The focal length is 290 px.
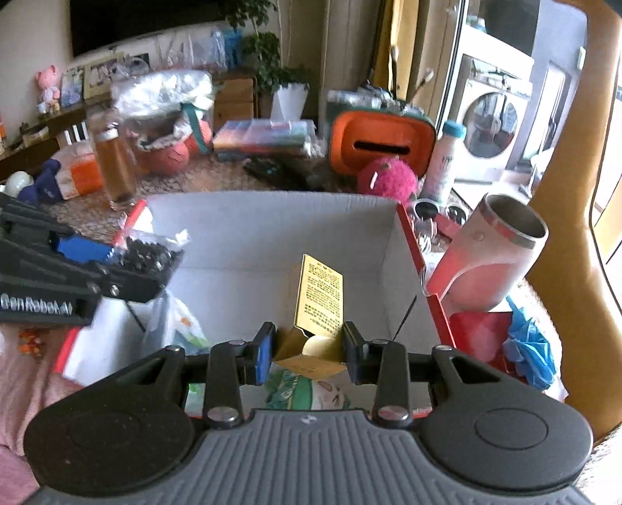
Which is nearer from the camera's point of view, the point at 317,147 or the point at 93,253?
the point at 93,253

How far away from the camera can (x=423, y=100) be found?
1.35 meters

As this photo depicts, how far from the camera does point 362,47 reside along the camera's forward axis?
4.188 feet

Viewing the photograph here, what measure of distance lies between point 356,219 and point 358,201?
23mm

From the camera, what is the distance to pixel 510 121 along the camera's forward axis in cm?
149.6

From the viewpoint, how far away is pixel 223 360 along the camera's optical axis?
3.15 inches

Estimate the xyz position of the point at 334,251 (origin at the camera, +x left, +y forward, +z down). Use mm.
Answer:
(-31, 345, -10)

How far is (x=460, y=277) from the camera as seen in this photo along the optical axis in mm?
283

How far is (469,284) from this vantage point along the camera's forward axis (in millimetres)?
284

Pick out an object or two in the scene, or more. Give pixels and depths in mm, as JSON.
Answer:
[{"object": "green packet", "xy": [303, 392], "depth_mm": 207}, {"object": "white bottle", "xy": [445, 163], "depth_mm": 435}, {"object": "yellow carton", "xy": [321, 297], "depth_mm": 148}, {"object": "pink fluffy ball", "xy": [387, 177], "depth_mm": 431}, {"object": "tall amber jar", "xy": [115, 167], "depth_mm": 398}, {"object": "pink steel tumbler", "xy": [494, 260], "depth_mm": 254}]

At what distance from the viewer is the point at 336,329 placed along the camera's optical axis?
136mm

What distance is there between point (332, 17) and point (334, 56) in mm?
259

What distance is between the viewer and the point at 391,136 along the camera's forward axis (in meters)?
0.46

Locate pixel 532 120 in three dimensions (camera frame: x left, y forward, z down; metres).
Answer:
(-1.697, 1.529, -1.055)

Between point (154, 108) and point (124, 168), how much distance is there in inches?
4.76

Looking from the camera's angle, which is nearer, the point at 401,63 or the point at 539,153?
the point at 401,63

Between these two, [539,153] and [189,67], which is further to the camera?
[539,153]

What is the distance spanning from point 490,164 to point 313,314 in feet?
7.08
